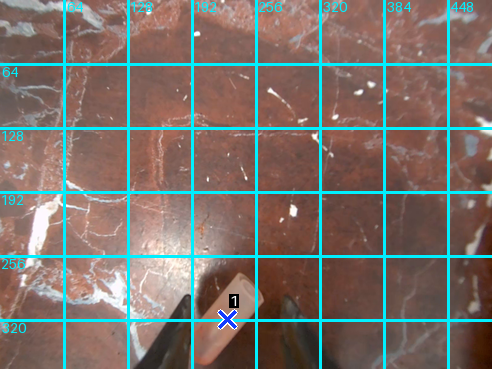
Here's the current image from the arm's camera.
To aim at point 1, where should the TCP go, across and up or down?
0.2 cm left and 0.0 cm down.
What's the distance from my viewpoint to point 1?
8.9 cm.
